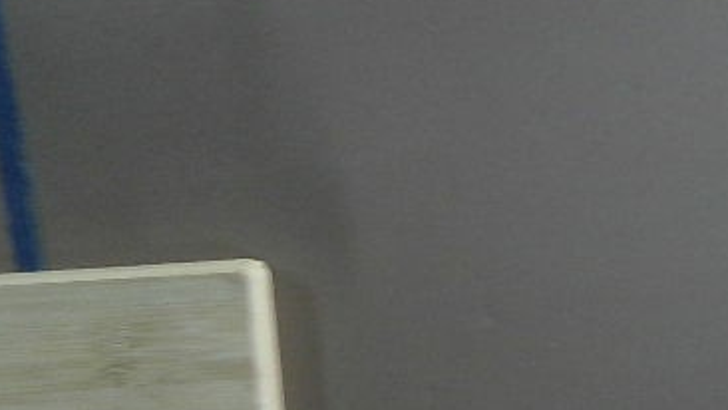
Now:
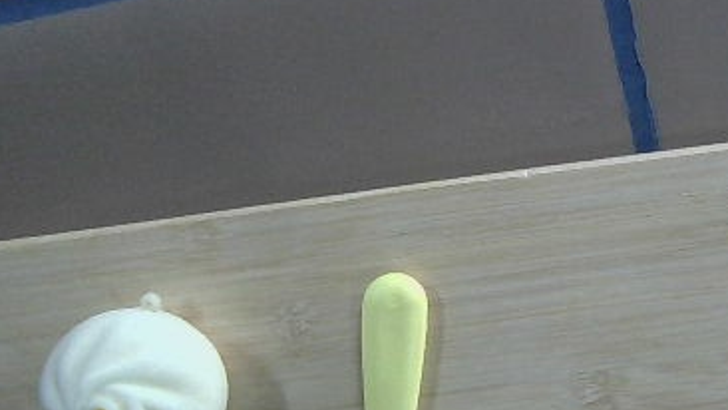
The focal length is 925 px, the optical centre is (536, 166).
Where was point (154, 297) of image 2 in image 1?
out of view
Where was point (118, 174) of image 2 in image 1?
out of view
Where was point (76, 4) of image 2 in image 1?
out of view
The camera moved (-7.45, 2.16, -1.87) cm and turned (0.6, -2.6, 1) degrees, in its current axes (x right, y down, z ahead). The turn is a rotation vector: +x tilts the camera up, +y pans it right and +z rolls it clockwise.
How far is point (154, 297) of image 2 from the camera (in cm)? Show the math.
In image 1: out of view, so can't triangulate
Estimated depth ≈ 32.8 cm
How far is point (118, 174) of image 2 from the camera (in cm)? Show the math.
In image 1: out of view, so can't triangulate
Estimated depth ≈ 34.3 cm
